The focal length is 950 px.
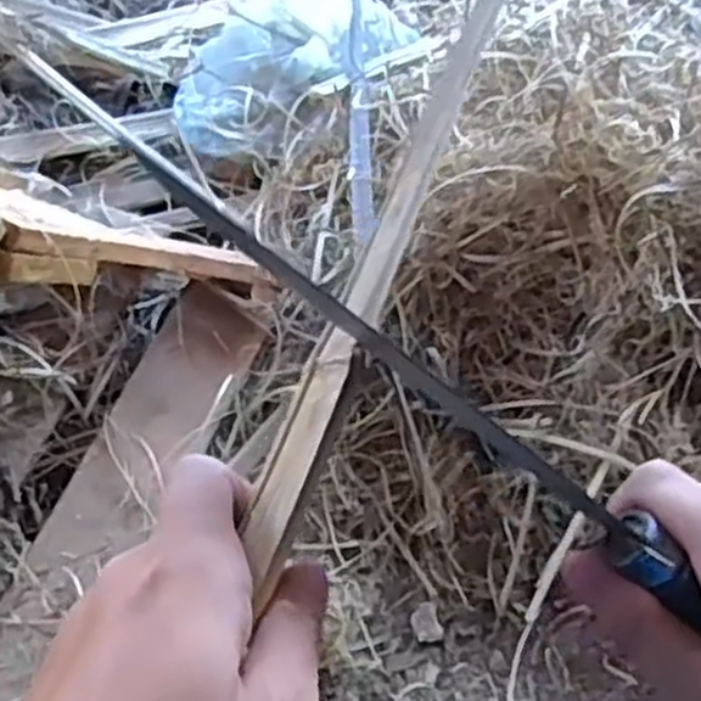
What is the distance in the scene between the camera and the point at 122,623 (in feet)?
0.738

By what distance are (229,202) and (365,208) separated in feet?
0.447

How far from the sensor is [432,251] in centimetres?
77.8

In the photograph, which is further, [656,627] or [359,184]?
[359,184]

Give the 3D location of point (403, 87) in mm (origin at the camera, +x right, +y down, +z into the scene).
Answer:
(45, -229, 832)

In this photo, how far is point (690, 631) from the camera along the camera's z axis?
0.930ft

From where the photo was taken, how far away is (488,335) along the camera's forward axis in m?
0.804

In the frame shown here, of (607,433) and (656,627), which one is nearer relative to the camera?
(656,627)

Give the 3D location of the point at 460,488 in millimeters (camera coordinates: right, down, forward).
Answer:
(87, 110, 773)

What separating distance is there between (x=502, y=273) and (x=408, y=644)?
0.307m

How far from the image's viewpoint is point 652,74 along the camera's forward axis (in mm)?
746

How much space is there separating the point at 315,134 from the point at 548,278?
235 mm

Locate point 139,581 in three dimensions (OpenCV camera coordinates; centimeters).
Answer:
(-5.3, 5.7, 23.4)

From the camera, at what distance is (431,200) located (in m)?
0.763

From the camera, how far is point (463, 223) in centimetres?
77.1

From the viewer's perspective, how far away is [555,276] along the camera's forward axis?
0.792 meters

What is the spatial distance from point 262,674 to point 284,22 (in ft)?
2.441

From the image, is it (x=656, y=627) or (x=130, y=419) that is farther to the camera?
(x=130, y=419)

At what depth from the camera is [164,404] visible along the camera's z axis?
716mm

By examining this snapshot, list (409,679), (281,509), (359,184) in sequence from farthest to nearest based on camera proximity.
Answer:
(359,184) → (409,679) → (281,509)

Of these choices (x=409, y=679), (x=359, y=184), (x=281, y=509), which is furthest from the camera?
(x=359, y=184)

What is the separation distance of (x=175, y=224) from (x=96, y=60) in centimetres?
21.1

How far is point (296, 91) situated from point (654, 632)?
0.668 m
